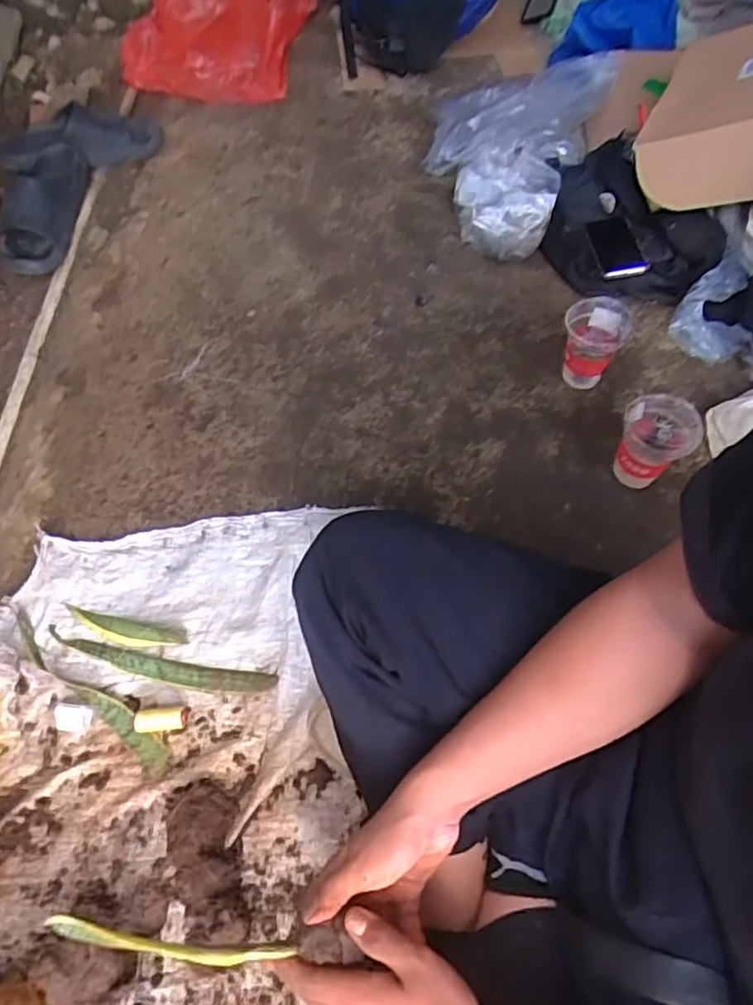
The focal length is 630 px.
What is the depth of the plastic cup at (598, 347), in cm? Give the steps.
Edge pixels: (591, 297), (591, 389)
Real size ≈ 13.3 cm
Apparent size = 389 - 297 = 92 px
Depth = focal length · real size / apparent size = 630 · 13.3 / 92 = 91.1 cm
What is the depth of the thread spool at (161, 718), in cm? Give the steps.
Edge pixels: (133, 723), (188, 718)
Real size ≈ 6.2 cm
Apparent size = √((188 - 133)² + (723 - 718)²) = 55 px
Depth = focal length · real size / apparent size = 630 · 6.2 / 55 = 71.0 cm
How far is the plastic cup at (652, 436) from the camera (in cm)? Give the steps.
Edge pixels: (644, 394), (644, 488)
Real size ≈ 12.2 cm
Apparent size = 488 - 394 = 94 px
Depth = focal length · real size / apparent size = 630 · 12.2 / 94 = 81.8 cm
